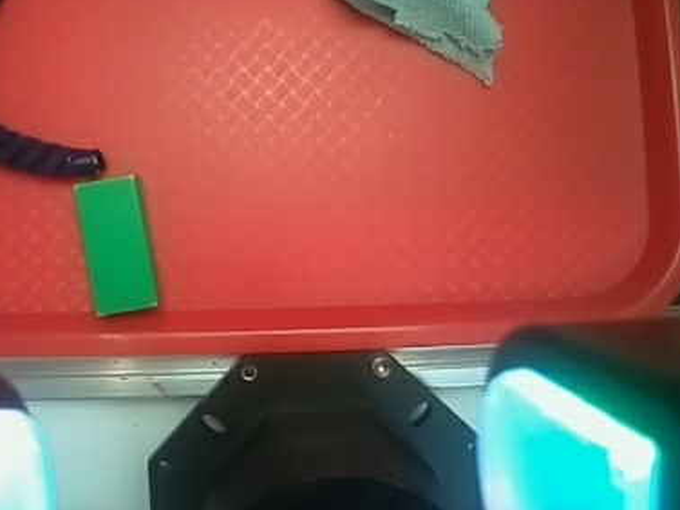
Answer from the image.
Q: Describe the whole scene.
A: A red tray with a woven texture fills most of the view, holding a green rectangular block, a dark twisted rope-like object and part of a teal cloth. Below the tray are a metal strip and a black angular mount, with bright cyan-tipped gripper parts at the lower corners.
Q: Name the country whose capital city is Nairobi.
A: Nairobi is the capital of Kenya.
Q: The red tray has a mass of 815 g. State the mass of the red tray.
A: 815 g.
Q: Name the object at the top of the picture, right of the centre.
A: It is a piece of teal cloth with a frayed edge.
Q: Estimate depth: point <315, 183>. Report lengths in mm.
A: 284 mm.
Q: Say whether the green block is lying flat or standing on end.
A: Lying flat.
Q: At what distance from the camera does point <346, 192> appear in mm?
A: 286 mm.
